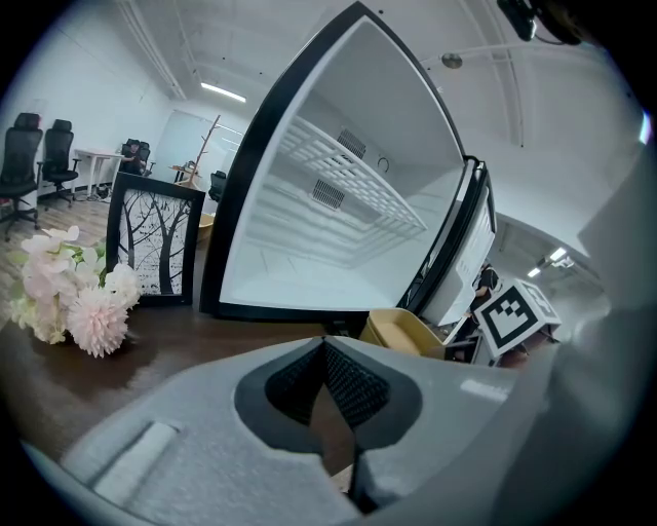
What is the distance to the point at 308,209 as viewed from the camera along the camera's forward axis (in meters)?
0.379

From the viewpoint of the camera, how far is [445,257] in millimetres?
307

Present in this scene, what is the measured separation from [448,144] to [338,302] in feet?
1.385

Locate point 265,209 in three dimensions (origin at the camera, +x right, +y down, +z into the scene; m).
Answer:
(-0.134, -0.117, 0.329)

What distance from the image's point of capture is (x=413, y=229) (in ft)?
1.205

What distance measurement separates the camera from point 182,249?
15.7 centimetres

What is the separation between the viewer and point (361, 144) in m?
0.359

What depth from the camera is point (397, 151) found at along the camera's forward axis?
36.5 cm

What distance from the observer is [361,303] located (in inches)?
12.37

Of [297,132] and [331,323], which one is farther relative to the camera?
[331,323]

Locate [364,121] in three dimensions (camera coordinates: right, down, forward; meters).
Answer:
(0.099, -0.344, 0.301)

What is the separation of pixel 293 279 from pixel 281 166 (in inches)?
9.64

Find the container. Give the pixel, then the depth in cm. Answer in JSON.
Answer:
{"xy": [406, 332], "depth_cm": 27.9}

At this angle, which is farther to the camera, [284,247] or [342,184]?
[284,247]

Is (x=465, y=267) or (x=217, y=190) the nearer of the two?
(x=465, y=267)

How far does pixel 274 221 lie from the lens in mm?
351

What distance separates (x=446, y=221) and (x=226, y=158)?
16.506 ft

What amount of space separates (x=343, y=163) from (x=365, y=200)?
18.5 centimetres
